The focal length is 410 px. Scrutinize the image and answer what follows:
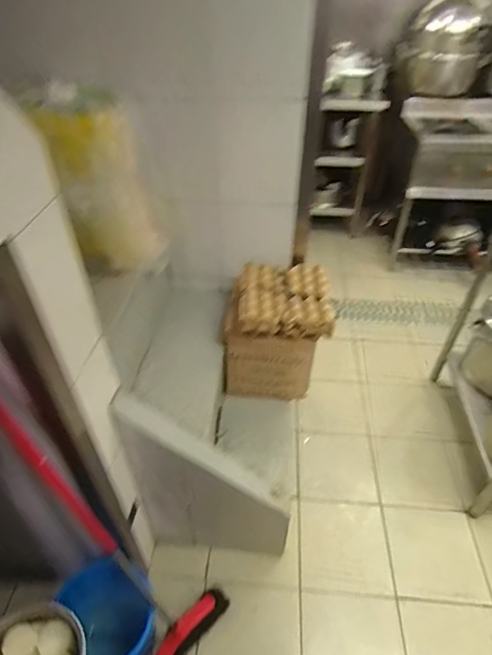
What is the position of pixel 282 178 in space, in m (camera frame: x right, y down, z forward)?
(0.118, -0.486, 1.370)

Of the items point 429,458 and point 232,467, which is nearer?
point 232,467

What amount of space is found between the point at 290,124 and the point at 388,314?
1.408 meters

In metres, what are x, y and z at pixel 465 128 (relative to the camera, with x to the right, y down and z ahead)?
(1.223, -1.106, 2.353)

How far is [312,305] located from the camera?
4.242 ft

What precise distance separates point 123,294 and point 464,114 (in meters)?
2.268

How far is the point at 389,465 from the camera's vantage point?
5.315 feet

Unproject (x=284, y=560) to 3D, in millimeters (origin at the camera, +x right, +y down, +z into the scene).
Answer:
(126, 758, 1317)

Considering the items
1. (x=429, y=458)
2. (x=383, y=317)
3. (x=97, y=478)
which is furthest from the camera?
(x=383, y=317)

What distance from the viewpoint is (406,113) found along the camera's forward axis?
8.180 feet

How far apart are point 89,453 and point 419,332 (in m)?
1.809

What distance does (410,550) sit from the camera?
137.6cm

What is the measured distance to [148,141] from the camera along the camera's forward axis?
112.5 cm

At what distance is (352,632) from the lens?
119.1 centimetres

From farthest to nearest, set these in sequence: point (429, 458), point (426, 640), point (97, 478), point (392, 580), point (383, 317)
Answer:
point (383, 317) → point (429, 458) → point (392, 580) → point (426, 640) → point (97, 478)

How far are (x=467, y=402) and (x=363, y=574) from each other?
2.585 ft

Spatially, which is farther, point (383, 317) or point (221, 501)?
point (383, 317)

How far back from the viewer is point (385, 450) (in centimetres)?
168.0

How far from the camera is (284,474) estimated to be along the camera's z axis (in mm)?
1304

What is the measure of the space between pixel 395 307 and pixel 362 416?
88.1 centimetres

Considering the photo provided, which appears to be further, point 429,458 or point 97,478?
point 429,458

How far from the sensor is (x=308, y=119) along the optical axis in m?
1.260

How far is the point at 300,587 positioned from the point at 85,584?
25.41 inches
